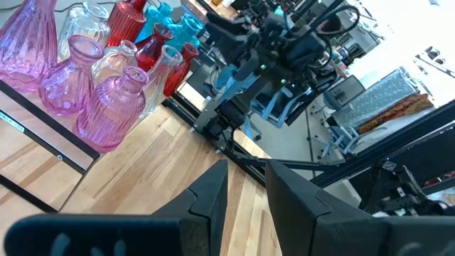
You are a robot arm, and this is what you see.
What vertical direction in the picture is the tall pink ribbed vase seen at <27, 31> from the smaller pink bottle vase seen at <65, 89>, up or down? Return JSON.
Answer:
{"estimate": "up"}
Is the direct distance between the red vase seen at <190, 52> and the gripper's fingertips over 60 centimeters? Return JSON.
Answer:
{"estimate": false}
Determine whether the smaller pink bottle vase seen at <65, 89> must be displaced right or left in the image frame to align with the gripper. Return JSON.
Answer:
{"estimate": "right"}
Which direction, right or left, takes the gripper farther from the tall pink ribbed vase seen at <27, 31>? Return JSON.
Answer:
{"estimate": "right"}
The red vase seen at <190, 52> is the goal; which way does the smaller pink bottle vase seen at <65, 89> move relative to the camera: farther or closer? Return JSON.
Answer:
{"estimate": "farther"}
Would getting the tall pink ribbed vase seen at <27, 31> to the red vase seen at <190, 52> involve moving it closer to the camera or farther from the camera? Return JSON.
Answer:
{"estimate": "farther"}
